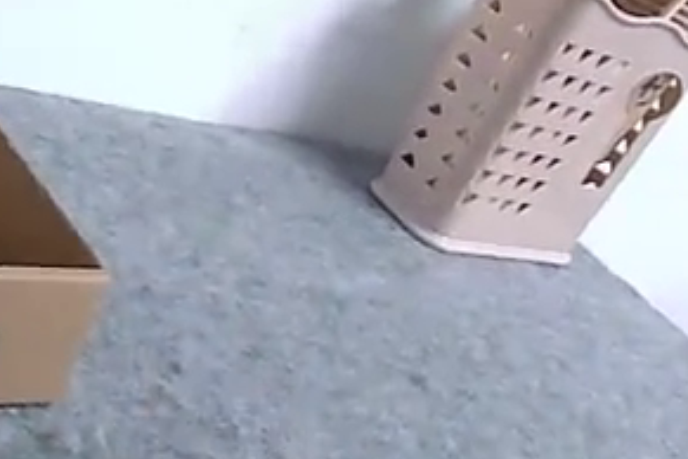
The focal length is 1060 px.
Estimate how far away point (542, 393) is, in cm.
51.9
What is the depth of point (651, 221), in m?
0.927
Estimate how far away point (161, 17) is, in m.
0.556
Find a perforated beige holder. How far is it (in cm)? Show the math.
Location: (549, 102)
Edge pixels: (468, 251), (609, 1)
Size in pixels = sqrt((609 - 468)^2 + (251 - 1)^2) = 287 px
Actual size ≈ 15.3 cm
Depth = focal length * actual size / size in pixels = 1060 * 15.3 / 287 = 56.5 cm
